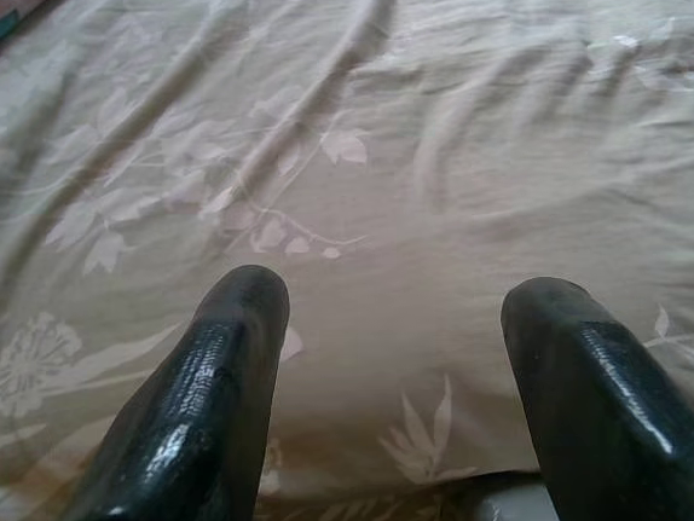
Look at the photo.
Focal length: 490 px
From where this photo was taken, how far away is the surface at (179, 25)? Report lengths in cm.
43.3 centimetres
Quick one: depth of the surface at (571, 6)? Report lengths in cm.
41.9 centimetres
Depth reading at the surface at (573, 63)? Report lengths in cm.
38.4 centimetres
Distance of the surface at (163, 126) from the lens? Report lengths in cm.
37.7 centimetres
the surface at (313, 284) vs the surface at (402, 110), which is further away
The surface at (402, 110)
how far between the surface at (313, 284) and the surface at (571, 6)
Report lengths in cm.
33.6 centimetres
Say the depth of the surface at (22, 47). Report lengths in cm.
42.1 centimetres
